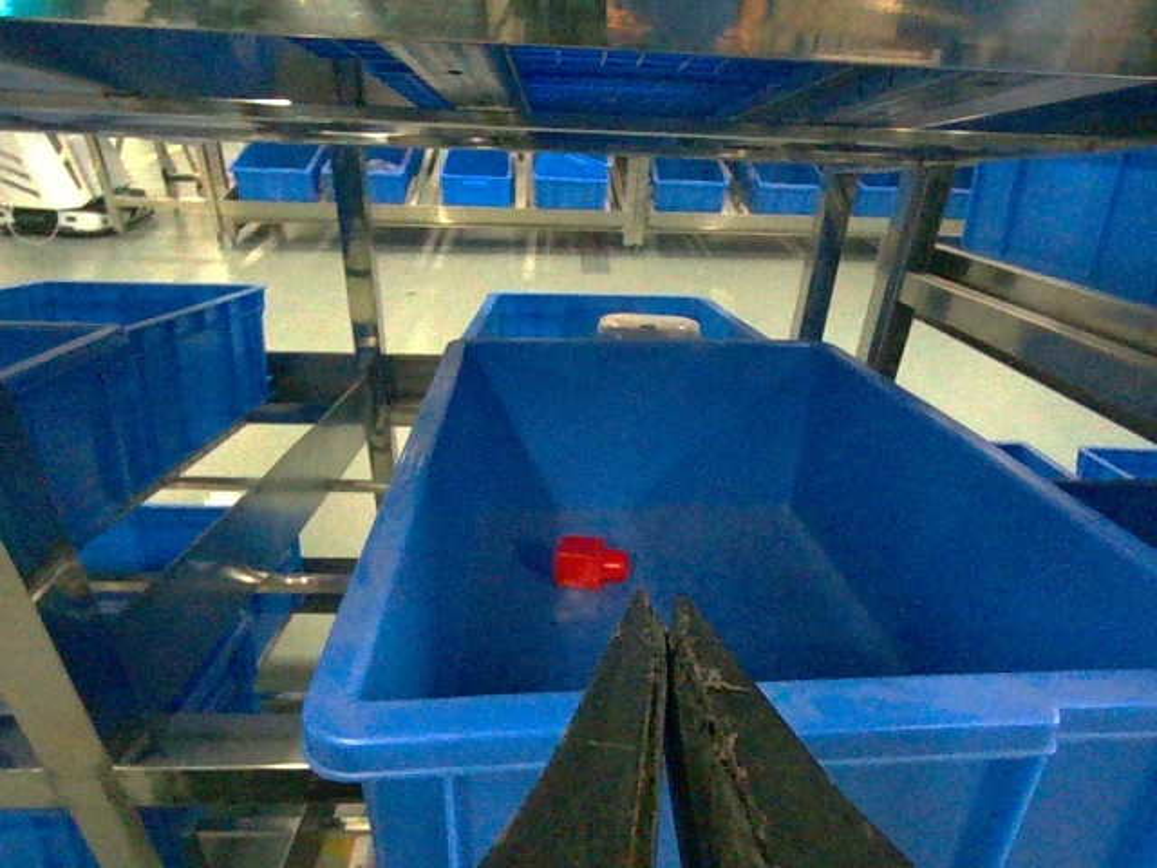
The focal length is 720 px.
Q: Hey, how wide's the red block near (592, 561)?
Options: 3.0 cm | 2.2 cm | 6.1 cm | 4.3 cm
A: 4.3 cm
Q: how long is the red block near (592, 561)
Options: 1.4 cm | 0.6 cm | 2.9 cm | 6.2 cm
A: 6.2 cm
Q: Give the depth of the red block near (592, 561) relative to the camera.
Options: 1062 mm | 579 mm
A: 579 mm
